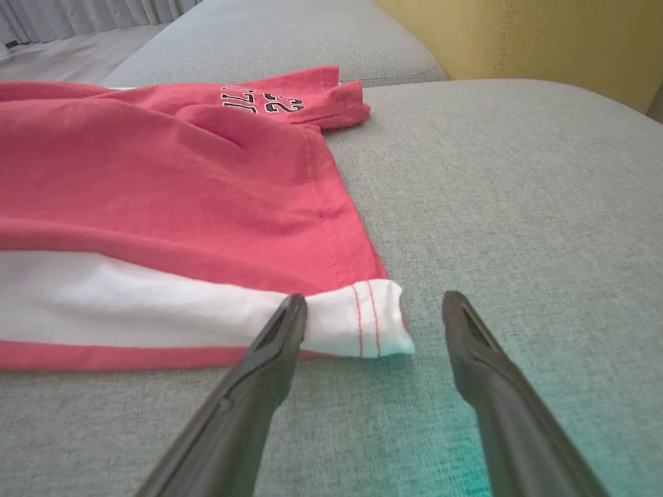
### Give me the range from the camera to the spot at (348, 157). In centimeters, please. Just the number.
22.8

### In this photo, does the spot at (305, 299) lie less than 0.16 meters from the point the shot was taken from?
Yes

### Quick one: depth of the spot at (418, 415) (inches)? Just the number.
4.2

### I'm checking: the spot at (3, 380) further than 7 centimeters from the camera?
Yes

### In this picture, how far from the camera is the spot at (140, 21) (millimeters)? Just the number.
3020

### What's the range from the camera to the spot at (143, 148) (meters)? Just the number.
0.158

